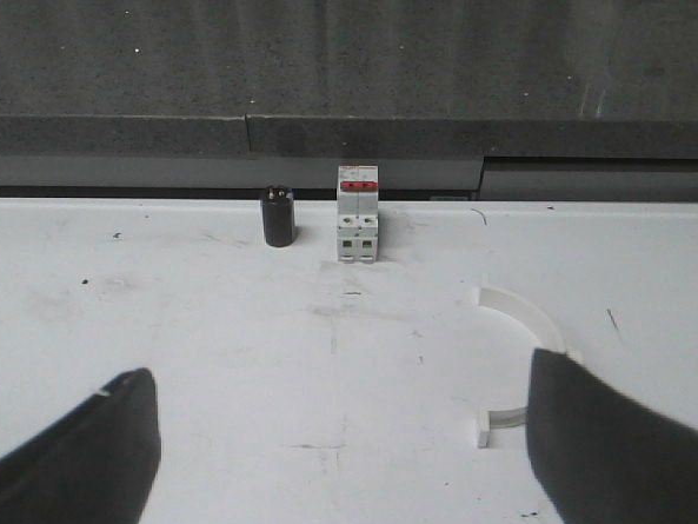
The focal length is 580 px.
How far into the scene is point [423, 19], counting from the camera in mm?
712 mm
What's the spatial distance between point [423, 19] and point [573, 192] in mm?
290 mm
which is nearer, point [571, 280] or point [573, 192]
point [571, 280]
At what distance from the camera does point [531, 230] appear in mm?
558 mm
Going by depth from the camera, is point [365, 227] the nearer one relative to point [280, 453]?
no
